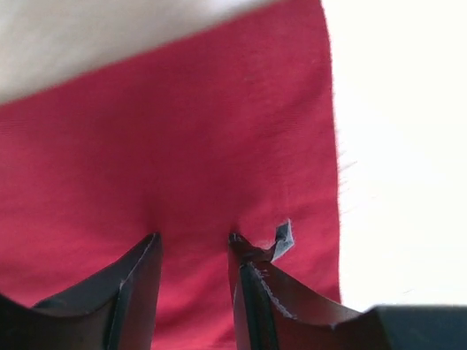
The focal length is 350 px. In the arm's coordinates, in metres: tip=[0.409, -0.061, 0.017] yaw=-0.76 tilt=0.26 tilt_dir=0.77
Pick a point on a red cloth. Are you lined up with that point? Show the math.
Red cloth: pixel (196, 139)
Where the gripper would land: (192, 242)
Offset right in the picture ≈ 0.001 m
Offset up in the picture ≈ 0.048 m
Picture right, in the arm's axes = (cos(yaw), sin(yaw)) = (cos(-0.76), sin(-0.76)) = (0.725, -0.689)
Picture up, in the arm's axes = (-sin(yaw), cos(yaw)) = (0.689, 0.725)
Move = offset right · picture right + offset up · picture up = 0.001 · (0.725, -0.689) + 0.048 · (0.689, 0.725) = (0.034, 0.034) m
New position = tip + move = (0.409, -0.061) + (0.034, 0.034) = (0.443, -0.027) m
Distance to move = √(0.034² + 0.034²) = 0.048 m
Lined up (within 0.02 m)? 0.048 ≥ 0.02, so no
